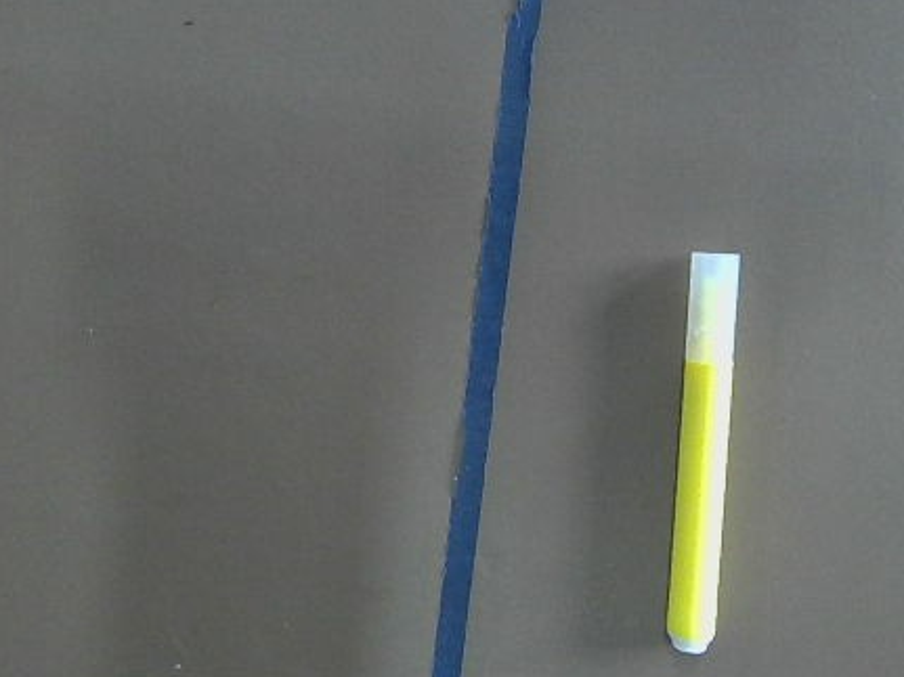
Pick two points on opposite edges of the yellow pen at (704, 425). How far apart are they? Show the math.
Physical size ≈ 13.3 cm
Edge pixels: (689, 653), (716, 253)
Size in pixels = sqrt((716 - 689)^2 + (653 - 253)^2) = 401 px
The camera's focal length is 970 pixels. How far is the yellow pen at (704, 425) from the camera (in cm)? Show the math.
Depth = focal length * physical size / size in pixels = 970 * 13.3 / 401 = 32.2 cm
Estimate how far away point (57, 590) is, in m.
0.33
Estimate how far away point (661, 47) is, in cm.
31.4
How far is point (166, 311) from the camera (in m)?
0.32
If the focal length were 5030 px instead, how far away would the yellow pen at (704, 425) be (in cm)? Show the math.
Depth = focal length * physical size / size in pixels = 5030 * 13.3 / 401 = 166.8 cm
